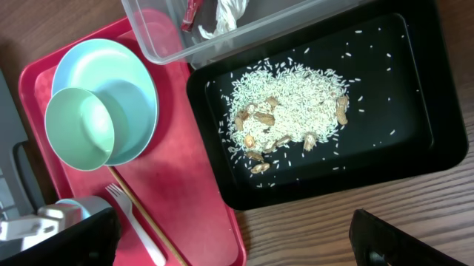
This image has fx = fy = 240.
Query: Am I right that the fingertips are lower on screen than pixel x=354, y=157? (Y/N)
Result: Y
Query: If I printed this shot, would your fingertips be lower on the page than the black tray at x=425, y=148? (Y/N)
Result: Y
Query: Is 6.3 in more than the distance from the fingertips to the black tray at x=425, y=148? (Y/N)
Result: N
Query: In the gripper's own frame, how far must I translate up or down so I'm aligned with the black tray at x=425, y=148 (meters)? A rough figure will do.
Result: down 0.06 m
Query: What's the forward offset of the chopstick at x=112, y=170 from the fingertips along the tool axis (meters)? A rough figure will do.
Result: about 0.25 m
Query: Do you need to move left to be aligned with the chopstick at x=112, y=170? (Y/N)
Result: Y
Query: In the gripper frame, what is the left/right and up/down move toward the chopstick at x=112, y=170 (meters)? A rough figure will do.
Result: left 0.20 m; down 0.14 m
